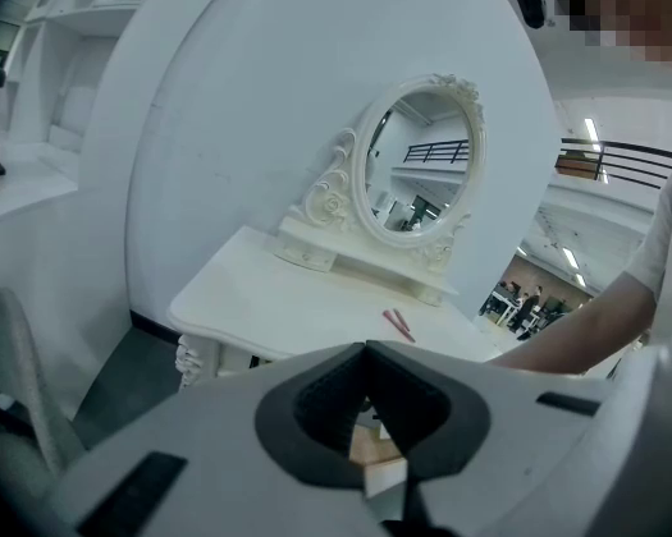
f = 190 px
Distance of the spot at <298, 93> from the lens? Approximately 47.3 cm.
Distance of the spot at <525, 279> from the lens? Approximately 385.4 cm.
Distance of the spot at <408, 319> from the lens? Approximately 55.2 cm.
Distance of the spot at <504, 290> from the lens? Approximately 416.3 cm.
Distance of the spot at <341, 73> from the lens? Approximately 44.6 cm.
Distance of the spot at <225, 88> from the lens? Approximately 43.2 cm.
